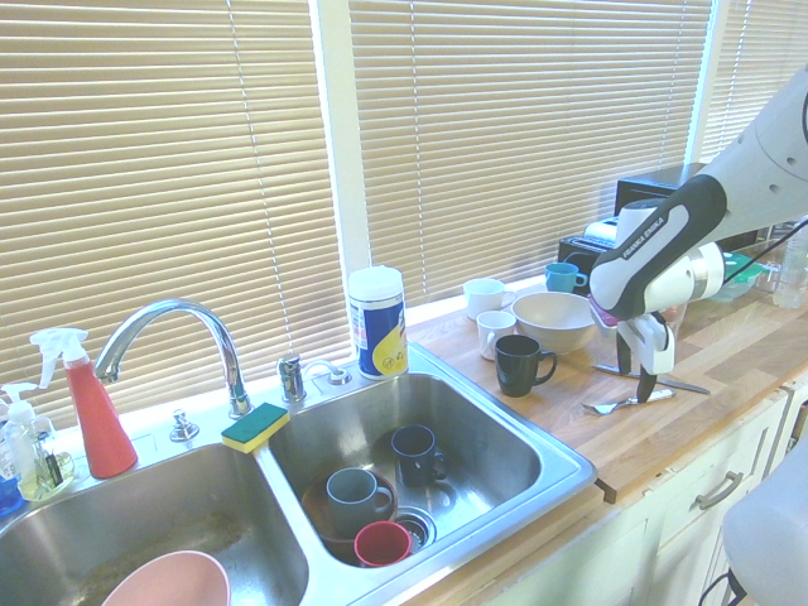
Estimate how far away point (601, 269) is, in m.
0.67
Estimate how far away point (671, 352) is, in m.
0.75
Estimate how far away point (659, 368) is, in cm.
76.0
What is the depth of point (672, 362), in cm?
75.6
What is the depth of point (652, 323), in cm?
76.8
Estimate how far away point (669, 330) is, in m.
0.75
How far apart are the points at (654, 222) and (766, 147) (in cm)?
13.4
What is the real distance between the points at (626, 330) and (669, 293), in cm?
20.4
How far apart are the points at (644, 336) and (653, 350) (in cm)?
2.9
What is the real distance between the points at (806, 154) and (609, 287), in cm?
26.6
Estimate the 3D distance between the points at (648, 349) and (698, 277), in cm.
15.3
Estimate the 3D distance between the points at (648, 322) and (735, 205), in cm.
31.2
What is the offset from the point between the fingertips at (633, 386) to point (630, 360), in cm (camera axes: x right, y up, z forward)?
0.5, 4.6, 2.1
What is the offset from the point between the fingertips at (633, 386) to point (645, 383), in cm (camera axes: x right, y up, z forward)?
-1.3, 1.9, -7.4
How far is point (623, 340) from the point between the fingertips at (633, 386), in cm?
8.7
